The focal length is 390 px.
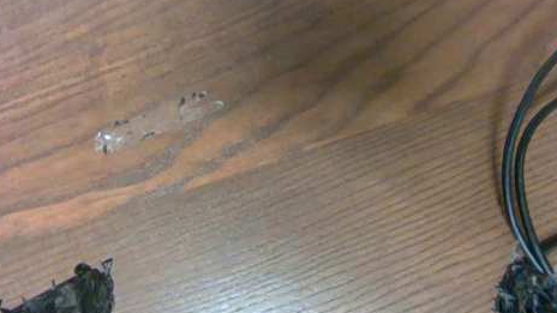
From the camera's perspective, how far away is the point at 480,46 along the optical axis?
22.4cm

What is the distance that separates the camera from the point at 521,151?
0.212 metres

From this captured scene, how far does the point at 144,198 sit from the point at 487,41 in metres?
0.223

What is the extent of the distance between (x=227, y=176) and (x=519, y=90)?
6.97 inches

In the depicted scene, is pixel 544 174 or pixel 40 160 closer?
pixel 544 174

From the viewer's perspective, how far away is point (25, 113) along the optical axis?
24.8 cm

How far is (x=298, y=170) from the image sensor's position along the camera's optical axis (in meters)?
0.227

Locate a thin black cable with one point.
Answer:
(520, 157)

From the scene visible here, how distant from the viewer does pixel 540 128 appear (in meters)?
0.216

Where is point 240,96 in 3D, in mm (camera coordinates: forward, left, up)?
(235, 22, 36)

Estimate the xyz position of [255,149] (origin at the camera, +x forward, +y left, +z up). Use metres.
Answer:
(0.231, 0.013, 0.004)

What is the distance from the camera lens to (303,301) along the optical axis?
0.721 ft

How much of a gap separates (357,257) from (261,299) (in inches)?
2.36

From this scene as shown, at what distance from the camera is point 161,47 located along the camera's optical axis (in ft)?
0.798

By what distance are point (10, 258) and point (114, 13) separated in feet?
0.534

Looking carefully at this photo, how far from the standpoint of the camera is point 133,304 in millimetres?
229
